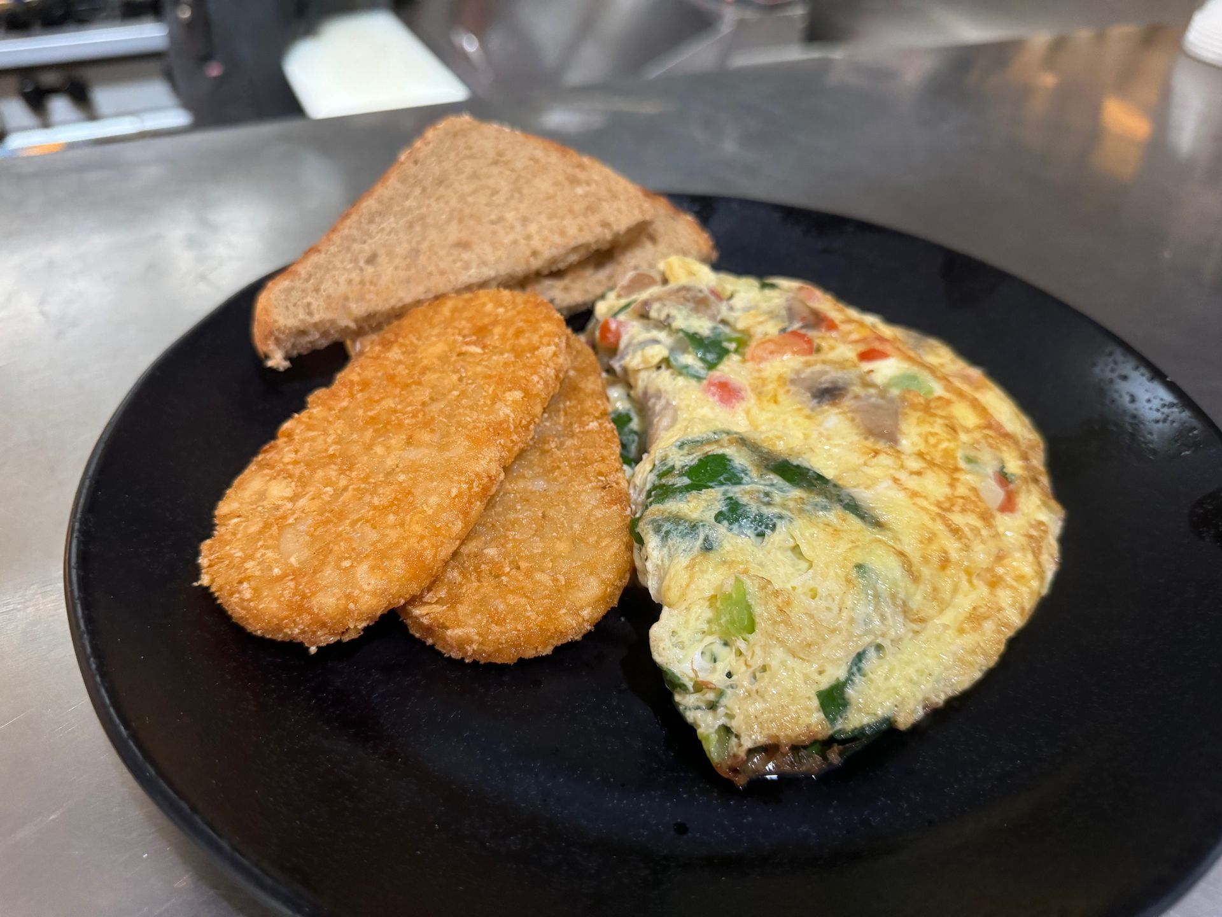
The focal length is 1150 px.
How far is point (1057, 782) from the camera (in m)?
0.286
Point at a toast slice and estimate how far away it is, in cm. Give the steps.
Location: (447, 232)
Opposite edges: (257, 313), (605, 167)
Size in pixels = √((605 - 257)² + (313 - 167)²) = 377 px
Physical size ≈ 13.8 cm
Distance from the camera = focal length × physical size / size in pixels = 1150 × 13.8 / 377 = 42.1 cm
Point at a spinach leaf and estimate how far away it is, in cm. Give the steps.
Location: (823, 489)
Opposite edges: (771, 462), (881, 523)
Size in pixels = √((881 - 771)² + (523 - 462)²) = 126 px
Physical size ≈ 3.6 cm
Distance from the camera = focal length × physical size / size in pixels = 1150 × 3.6 / 126 = 32.9 cm
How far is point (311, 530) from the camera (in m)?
0.320
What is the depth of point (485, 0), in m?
0.935
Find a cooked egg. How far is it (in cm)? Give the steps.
Location: (815, 511)
Opposite edges: (694, 262), (914, 720)
Size in pixels = √((914 - 694)² + (720 - 262)²) = 508 px
Physical size ≈ 14.3 cm
Distance from the camera = focal length × physical size / size in pixels = 1150 × 14.3 / 508 = 32.4 cm
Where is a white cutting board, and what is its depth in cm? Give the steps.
Location: (366, 66)
Opposite edges: (284, 61), (470, 91)
Size in pixels = √((470 - 284)² + (91 - 61)²) = 188 px
Physical size ≈ 13.0 cm
Distance from the camera = focal length × physical size / size in pixels = 1150 × 13.0 / 188 = 79.5 cm
